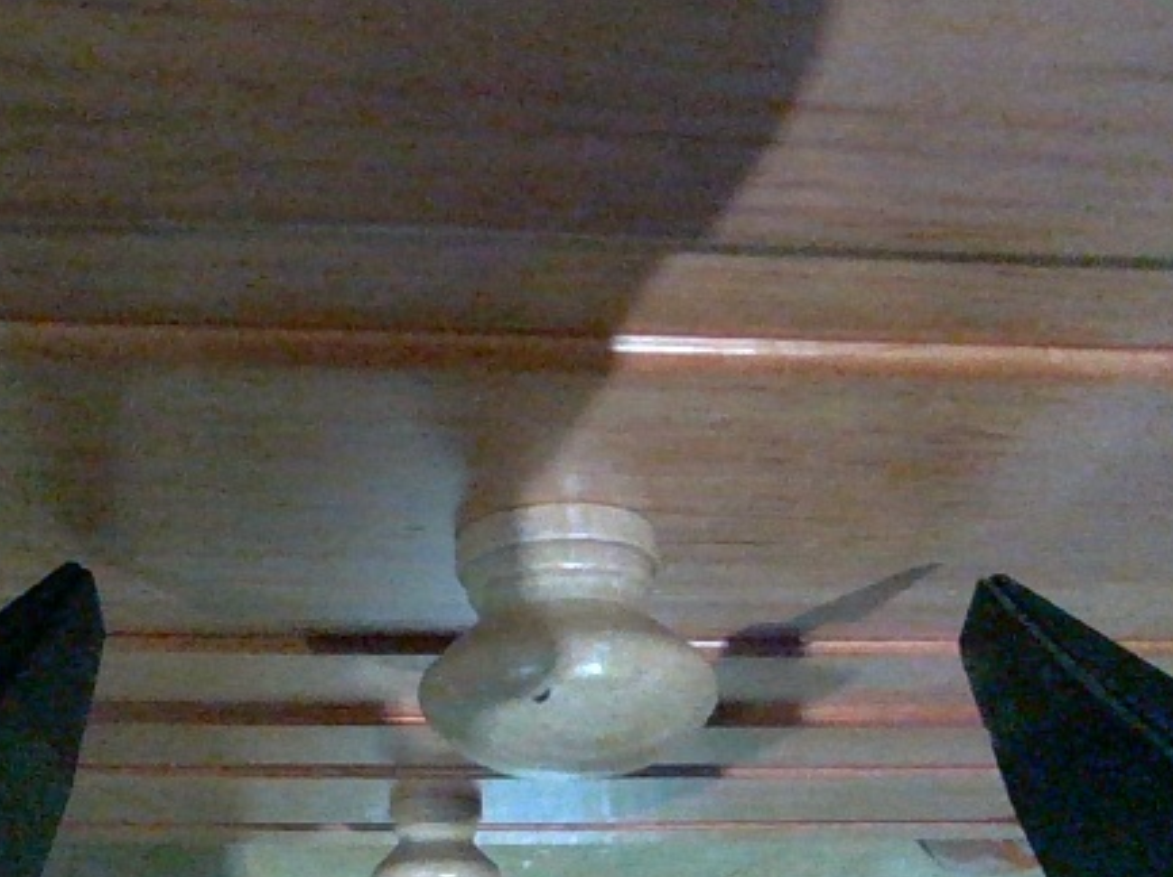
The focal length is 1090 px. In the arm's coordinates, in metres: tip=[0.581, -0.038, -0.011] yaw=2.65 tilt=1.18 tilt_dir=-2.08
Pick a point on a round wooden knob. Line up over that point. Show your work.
Round wooden knob: at (567, 664)
Spot straight below the gripper: (527, 613)
Gap right in the image ≈ 0.000 m
Gap up in the image ≈ -0.013 m
Image right, in the arm's axes = (cos(yaw), sin(yaw)) = (cos(2.65), sin(2.65)) = (-0.882, 0.472)
Image up, in the arm's axes = (-sin(yaw), cos(yaw)) = (-0.472, -0.882)
Move = gap right × image right + gap up × image up = 0.000 × (-0.882, 0.472) + (-0.013) × (-0.472, -0.882) = (0.006, 0.011) m
Goal = tip + move = (0.581, -0.038) + (0.006, 0.011) = (0.587, -0.027) m
Distance to move = √(0.006² + 0.011²) = 0.013 m
Lined up to begin with (within 0.02 m)? 0.013 < 0.02, so yes
